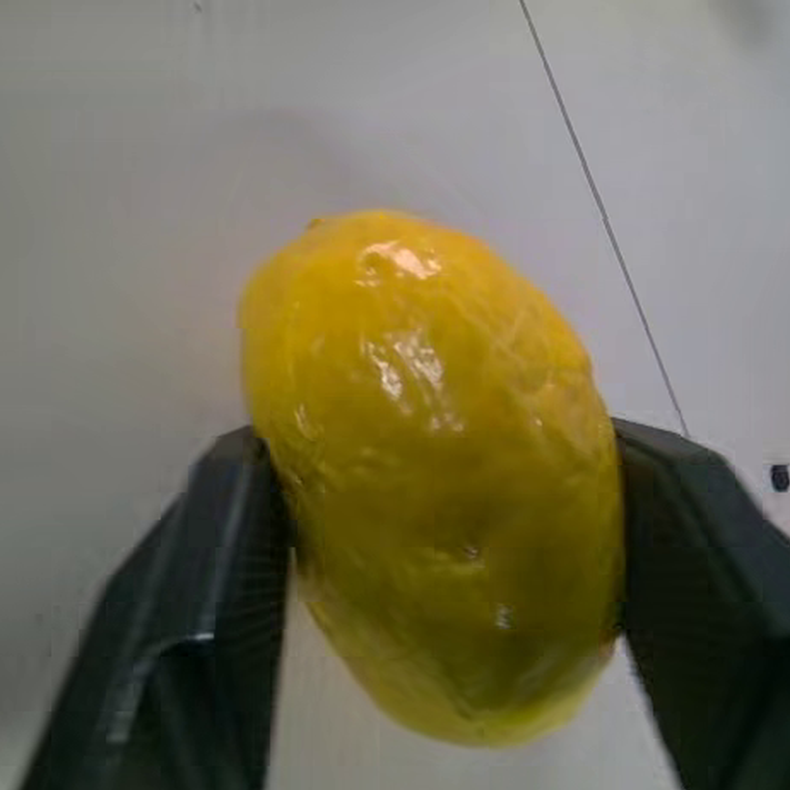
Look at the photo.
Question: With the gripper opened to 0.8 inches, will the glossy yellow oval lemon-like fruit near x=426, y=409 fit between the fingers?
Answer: No.

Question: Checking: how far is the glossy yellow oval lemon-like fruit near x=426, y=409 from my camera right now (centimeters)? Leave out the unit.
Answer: 7.0

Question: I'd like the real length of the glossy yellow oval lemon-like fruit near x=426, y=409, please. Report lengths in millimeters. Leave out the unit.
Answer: 66

